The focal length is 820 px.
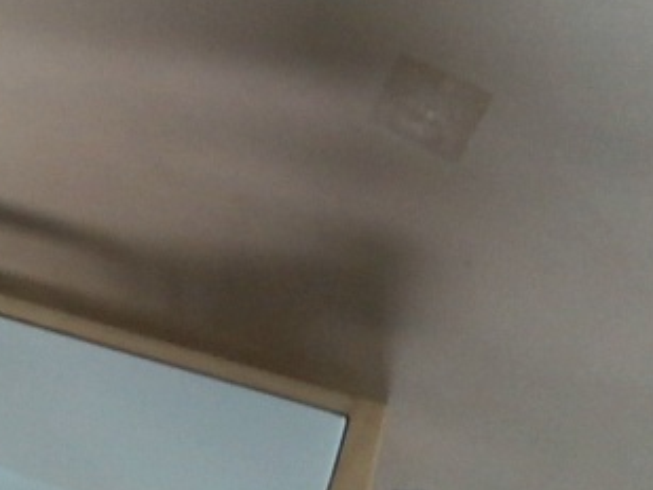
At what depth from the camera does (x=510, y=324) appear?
0.872 feet

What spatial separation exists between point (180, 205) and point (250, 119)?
1.56 inches

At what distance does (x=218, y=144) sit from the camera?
0.258 metres

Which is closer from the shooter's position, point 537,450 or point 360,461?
point 360,461

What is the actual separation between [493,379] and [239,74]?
4.99 inches

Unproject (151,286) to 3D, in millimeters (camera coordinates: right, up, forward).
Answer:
(-62, -14, 284)

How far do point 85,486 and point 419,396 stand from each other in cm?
11.5

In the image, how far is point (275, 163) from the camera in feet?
0.843

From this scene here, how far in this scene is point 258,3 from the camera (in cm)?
23.7

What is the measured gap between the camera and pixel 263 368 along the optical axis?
0.290m

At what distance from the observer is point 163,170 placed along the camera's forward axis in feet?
0.867

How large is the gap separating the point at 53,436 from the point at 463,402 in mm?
133

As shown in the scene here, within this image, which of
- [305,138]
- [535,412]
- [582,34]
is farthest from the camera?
[535,412]

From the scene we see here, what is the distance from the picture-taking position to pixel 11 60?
0.258m

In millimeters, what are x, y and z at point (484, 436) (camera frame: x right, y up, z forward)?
(51, -63, 284)

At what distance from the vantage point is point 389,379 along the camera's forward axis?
0.282 meters

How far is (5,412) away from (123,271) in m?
0.065

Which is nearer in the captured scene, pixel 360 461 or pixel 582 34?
pixel 582 34

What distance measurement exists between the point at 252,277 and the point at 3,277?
98mm

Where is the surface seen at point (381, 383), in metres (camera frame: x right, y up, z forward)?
(0.018, -0.046, 0.283)

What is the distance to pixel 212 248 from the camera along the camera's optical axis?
27.3 centimetres

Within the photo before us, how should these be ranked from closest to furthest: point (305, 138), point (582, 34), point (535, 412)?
point (582, 34) < point (305, 138) < point (535, 412)

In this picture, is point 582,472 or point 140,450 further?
point 582,472
